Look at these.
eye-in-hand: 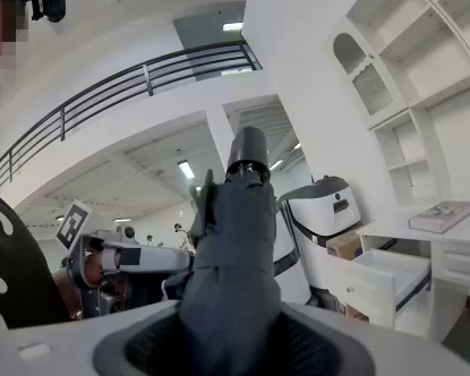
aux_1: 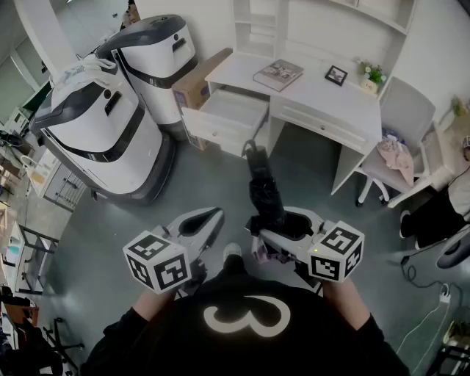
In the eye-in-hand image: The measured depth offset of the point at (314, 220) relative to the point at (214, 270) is 114 centimeters.
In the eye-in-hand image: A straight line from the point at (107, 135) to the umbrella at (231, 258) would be 255 centimeters long.
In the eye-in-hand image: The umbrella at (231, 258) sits 9 centimeters from the camera.
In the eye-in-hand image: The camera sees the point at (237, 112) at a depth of 269 centimeters.
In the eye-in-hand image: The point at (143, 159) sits 314 centimeters from the camera.
